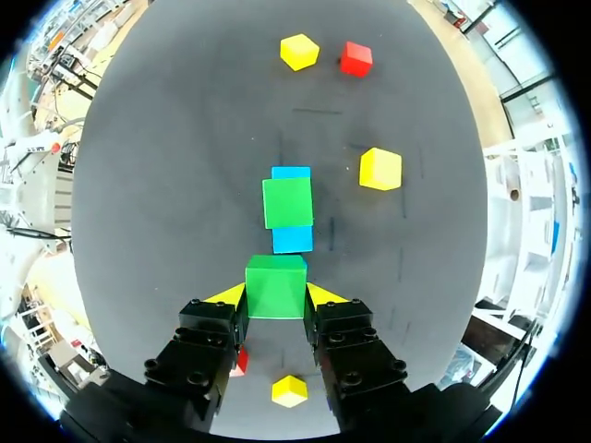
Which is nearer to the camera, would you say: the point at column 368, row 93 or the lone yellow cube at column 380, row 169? the lone yellow cube at column 380, row 169
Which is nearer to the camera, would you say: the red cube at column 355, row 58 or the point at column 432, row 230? the red cube at column 355, row 58
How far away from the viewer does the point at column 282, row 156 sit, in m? about 0.176 m
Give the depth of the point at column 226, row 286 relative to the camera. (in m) about 0.176 m
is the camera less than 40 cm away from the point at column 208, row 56 yes
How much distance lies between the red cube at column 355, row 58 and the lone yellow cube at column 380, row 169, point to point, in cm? about 12.9 cm
